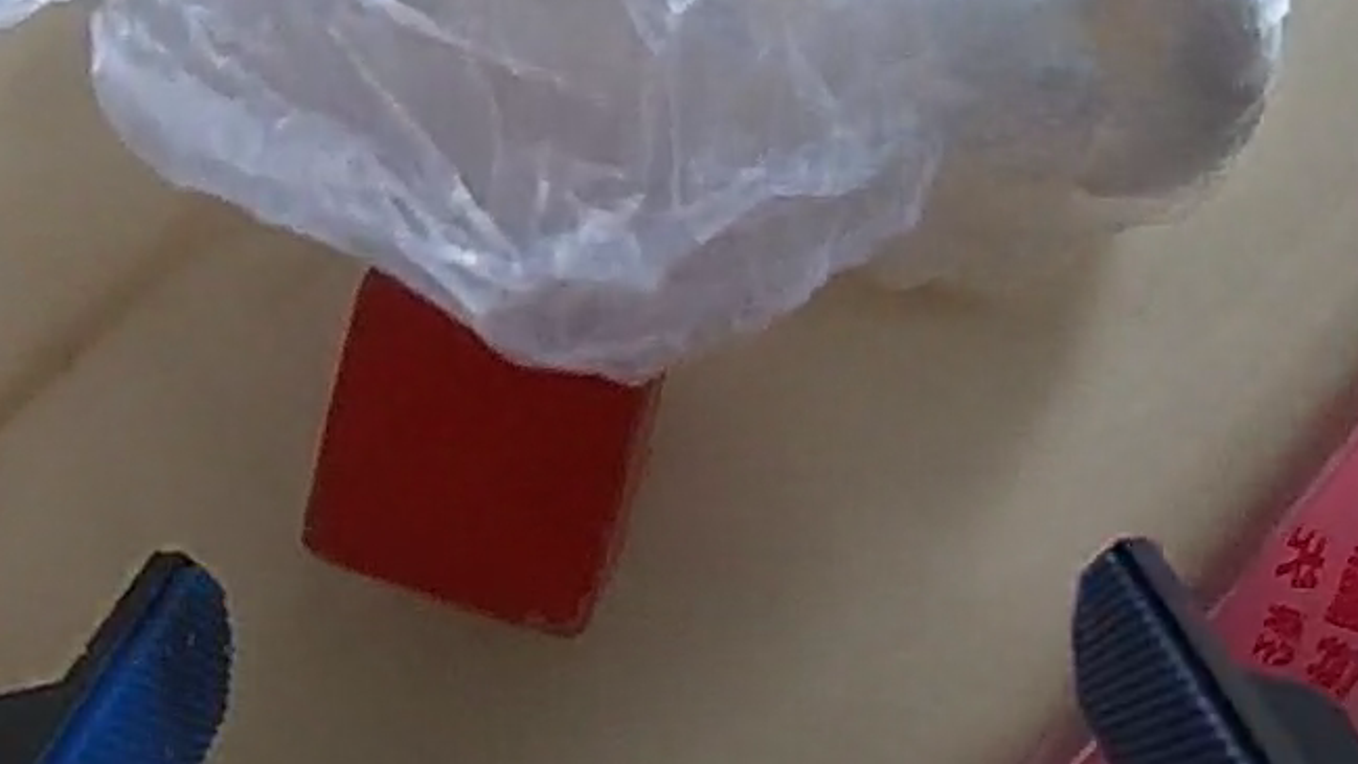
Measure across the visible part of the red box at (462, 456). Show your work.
True size ~ 3.0 cm
Endpoints: (327, 411), (625, 510)
Apparent size = sqrt((625 - 327)**2 + (510 - 411)**2) = 314 px
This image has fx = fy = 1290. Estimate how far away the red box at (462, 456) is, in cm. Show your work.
Depth = focal length * true size / apparent size = 1290 * 3.0 / 314 = 12.3 cm
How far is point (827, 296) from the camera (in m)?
0.159
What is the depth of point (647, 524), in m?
0.151
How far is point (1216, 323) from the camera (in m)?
0.162
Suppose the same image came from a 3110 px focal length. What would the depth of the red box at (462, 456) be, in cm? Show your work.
Depth = focal length * true size / apparent size = 3110 * 3.0 / 314 = 29.7 cm
